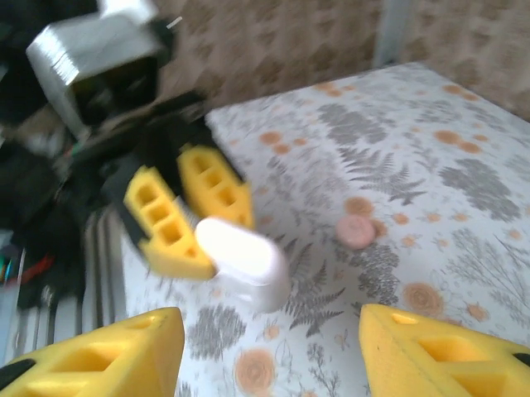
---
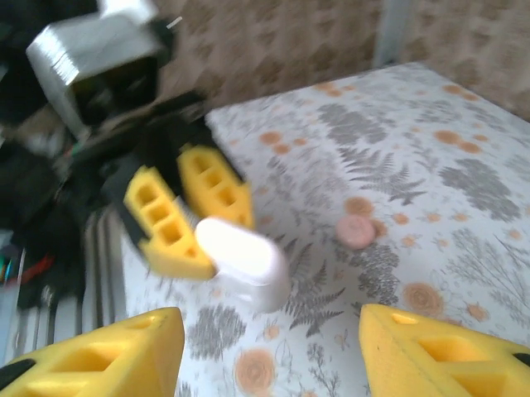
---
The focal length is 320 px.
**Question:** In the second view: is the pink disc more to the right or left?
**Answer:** right

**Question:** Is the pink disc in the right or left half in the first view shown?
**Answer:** right

